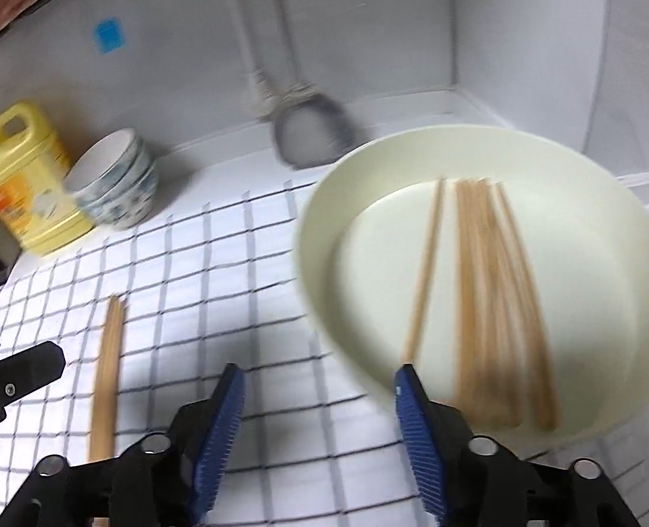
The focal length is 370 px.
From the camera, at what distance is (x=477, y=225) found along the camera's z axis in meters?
0.298

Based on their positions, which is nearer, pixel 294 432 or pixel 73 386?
pixel 294 432

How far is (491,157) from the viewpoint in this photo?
1.054 feet

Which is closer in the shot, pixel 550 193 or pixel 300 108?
pixel 550 193

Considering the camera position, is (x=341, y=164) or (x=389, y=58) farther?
(x=389, y=58)

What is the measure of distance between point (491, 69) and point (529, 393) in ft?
1.236

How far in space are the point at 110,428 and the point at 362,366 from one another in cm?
21.4

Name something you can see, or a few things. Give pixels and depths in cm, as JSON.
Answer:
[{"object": "plate", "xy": [616, 218], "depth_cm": 24.4}]

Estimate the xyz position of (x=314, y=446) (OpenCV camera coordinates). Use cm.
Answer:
(-0.6, 12.1, 22.1)

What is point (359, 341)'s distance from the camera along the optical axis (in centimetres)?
24.5

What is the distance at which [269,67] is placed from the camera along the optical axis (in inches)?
16.47

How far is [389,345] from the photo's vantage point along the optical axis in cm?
24.0

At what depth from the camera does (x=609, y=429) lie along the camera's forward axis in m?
0.122

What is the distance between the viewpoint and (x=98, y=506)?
0.056 meters

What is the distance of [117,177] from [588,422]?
1.619 ft

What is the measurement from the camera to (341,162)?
29.3 cm

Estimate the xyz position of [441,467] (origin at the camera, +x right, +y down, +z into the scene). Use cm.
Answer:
(2.6, 4.4, 6.9)

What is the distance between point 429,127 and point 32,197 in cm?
48.8
